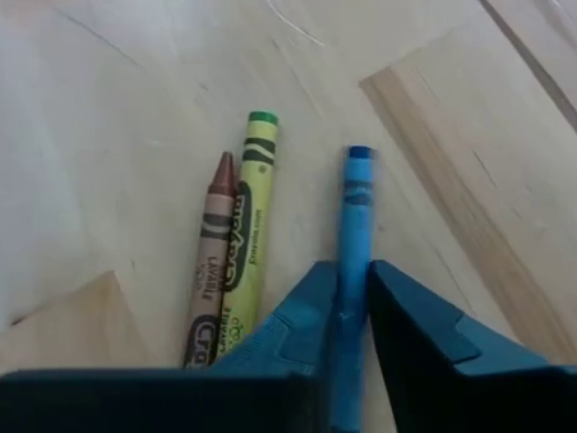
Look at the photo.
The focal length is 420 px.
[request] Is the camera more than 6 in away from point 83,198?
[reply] Nope
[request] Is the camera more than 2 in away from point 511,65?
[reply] Yep
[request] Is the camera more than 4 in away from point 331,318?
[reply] Nope
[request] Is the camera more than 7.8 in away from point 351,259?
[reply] Nope
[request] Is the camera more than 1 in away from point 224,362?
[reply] Yep
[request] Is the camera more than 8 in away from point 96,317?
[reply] Nope
